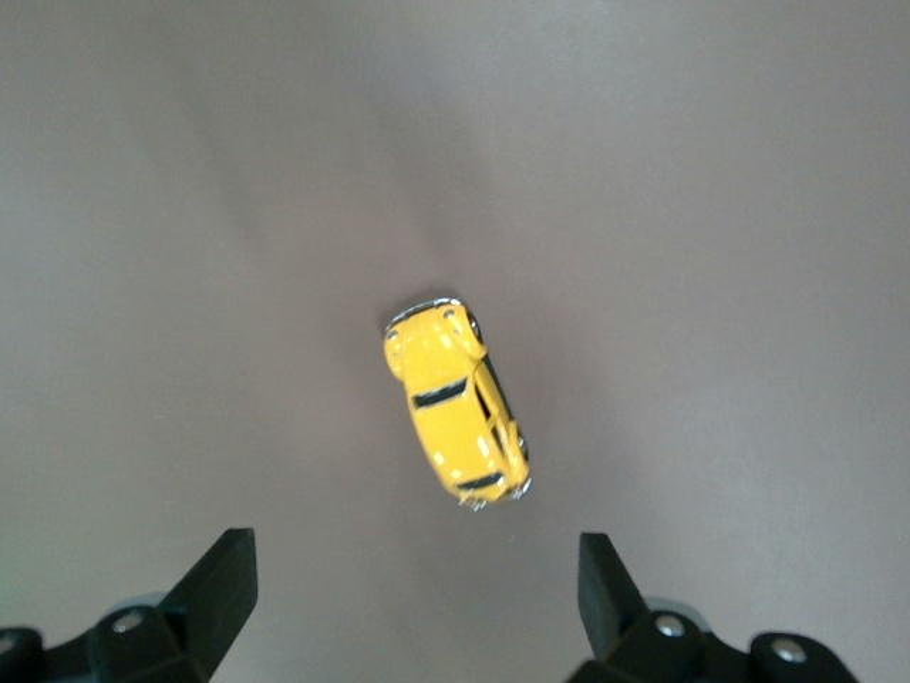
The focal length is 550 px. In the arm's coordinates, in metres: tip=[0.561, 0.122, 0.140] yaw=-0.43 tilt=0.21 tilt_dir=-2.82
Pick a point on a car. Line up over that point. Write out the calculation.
Car: pixel (472, 440)
Spot straight below the gripper: (467, 415)
Gap right in the picture ≈ 0.003 m
Gap up in the picture ≈ -0.013 m
Picture right, in the arm's axes = (cos(yaw), sin(yaw)) = (cos(-0.43), sin(-0.43)) = (0.909, -0.417)
Picture up, in the arm's axes = (-sin(yaw), cos(yaw)) = (0.417, 0.909)
Move = gap right × picture right + gap up × picture up = 0.003 × (0.909, -0.417) + (-0.013) × (0.417, 0.909) = (-0.003, -0.013) m
Target = tip + move = (0.561, 0.122) + (-0.003, -0.013) = (0.558, 0.109) m
Distance to move = √((-0.003)² + (-0.013)²) = 0.013 m
Lined up to begin with (within 0.02 m)? 0.013 < 0.02, so yes
